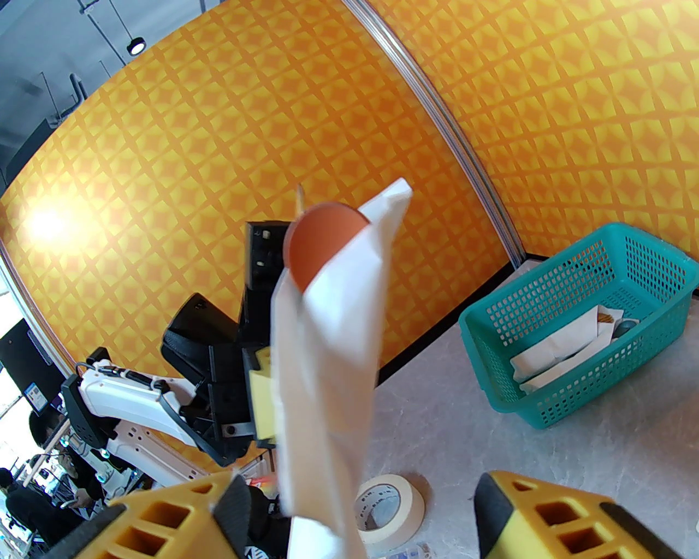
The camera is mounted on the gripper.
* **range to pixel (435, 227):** 0.809 meters
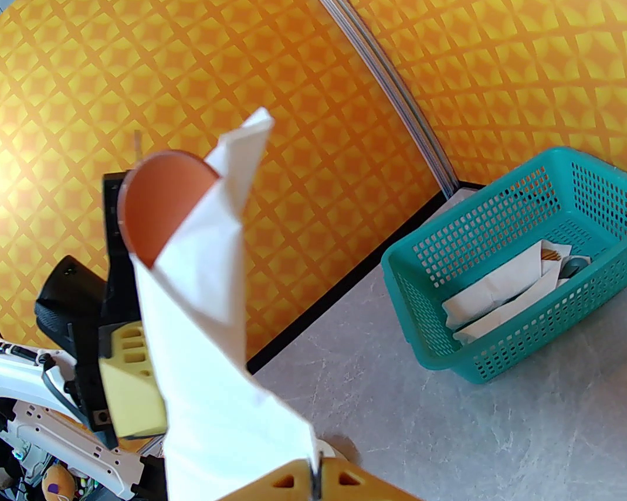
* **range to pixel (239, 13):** 0.635 meters
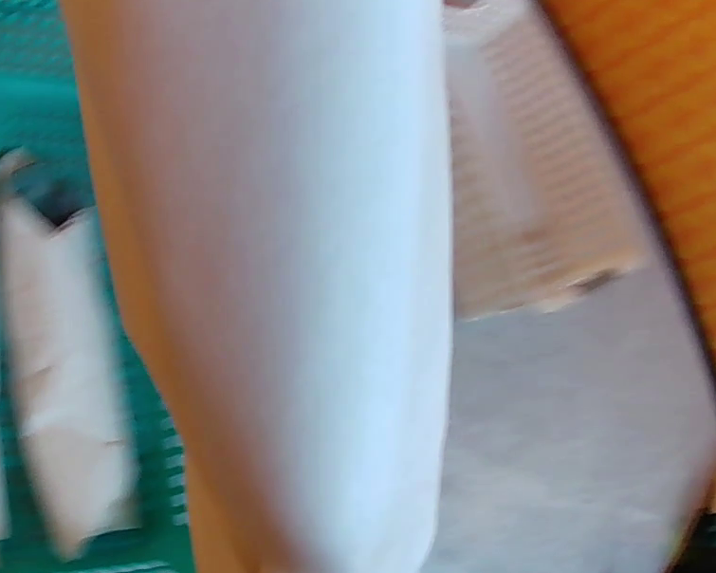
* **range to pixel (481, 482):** 0.478 meters
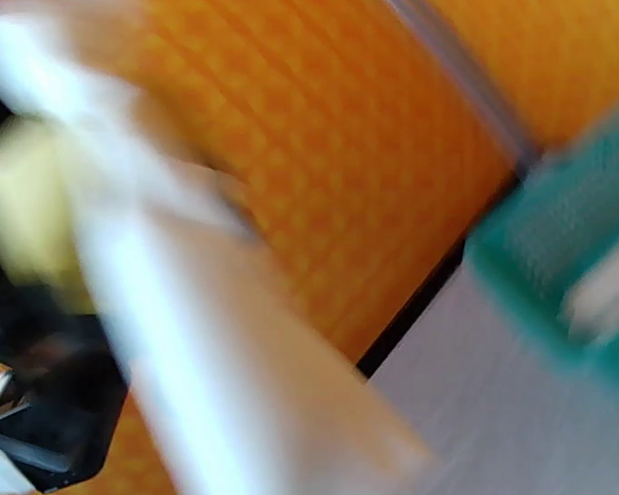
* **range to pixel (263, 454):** 0.101 meters
